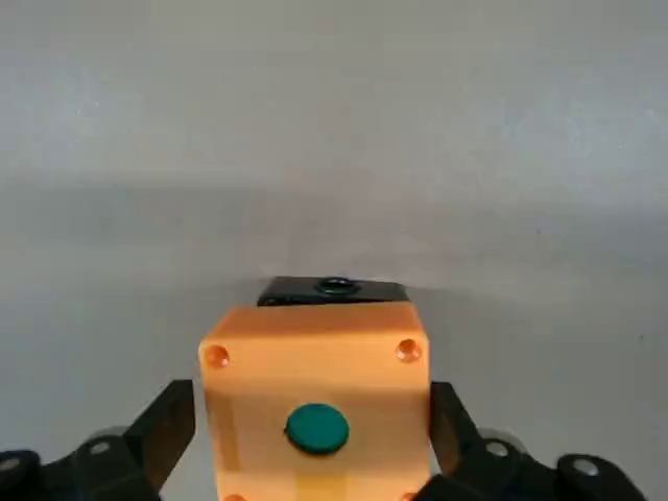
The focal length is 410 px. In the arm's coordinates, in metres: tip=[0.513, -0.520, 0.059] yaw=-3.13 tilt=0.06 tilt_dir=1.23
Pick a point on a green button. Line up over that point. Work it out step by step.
Green button: pixel (316, 428)
Where the gripper would land: (314, 387)
Error right in the image ≈ 0.002 m
Error up in the image ≈ -0.002 m
Image right, in the arm's axes = (cos(yaw), sin(yaw)) = (cos(-3.13), sin(-3.13)) = (-1.000, -0.012)
Image up, in the arm's axes = (-sin(yaw), cos(yaw)) = (0.012, -1.000)
Move = error right · image right + error up · image up = 0.002 · (-1.000, -0.012) + (-0.002) · (0.012, -1.000) = (-0.002, 0.002) m
Goal = tip + move = (0.513, -0.520) + (-0.002, 0.002) = (0.511, -0.518) m
Length of the move = √((-0.002)² + 0.002²) = 0.003 m
Lined up to begin with (within 0.02 m)? 0.003 < 0.02, so yes
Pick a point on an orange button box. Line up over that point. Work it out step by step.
Orange button box: pixel (316, 401)
Where the gripper would land: (314, 387)
Error right in the image ≈ 0.002 m
Error up in the image ≈ 0.007 m (measured in the arm's xy plane; from this camera angle, the point appears below the landing spot)
Image right, in the arm's axes = (cos(yaw), sin(yaw)) = (cos(-3.13), sin(-3.13)) = (-1.000, -0.012)
Image up, in the arm's axes = (-sin(yaw), cos(yaw)) = (0.012, -1.000)
Move = error right · image right + error up · image up = 0.002 · (-1.000, -0.012) + 0.007 · (0.012, -1.000) = (-0.002, -0.007) m
Goal = tip + move = (0.513, -0.520) + (-0.002, -0.007) = (0.511, -0.527) m
Length of the move = √((-0.002)² + (-0.007)²) = 0.007 m
Lined up to begin with (within 0.02 m)? 0.007 < 0.02, so yes
